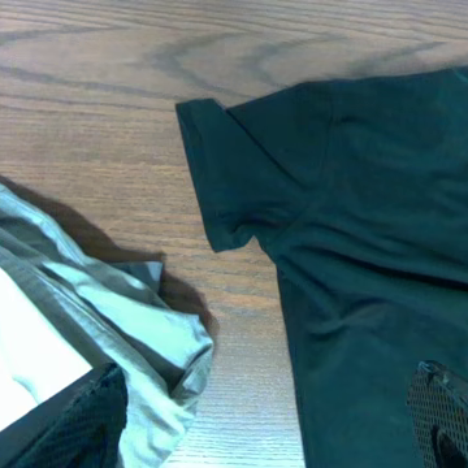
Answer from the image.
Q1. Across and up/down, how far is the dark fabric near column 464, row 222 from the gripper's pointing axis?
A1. Shift 0.191 metres to the right and 0.099 metres down.

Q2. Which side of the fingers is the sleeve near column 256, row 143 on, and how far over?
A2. From here, 0.013 metres to the left.

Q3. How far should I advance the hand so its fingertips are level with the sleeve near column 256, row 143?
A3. Approx. 0.340 metres.

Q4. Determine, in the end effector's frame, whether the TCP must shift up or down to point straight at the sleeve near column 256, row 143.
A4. In the gripper's own frame, pointing straight at the sleeve near column 256, row 143 requires the gripper to move down.

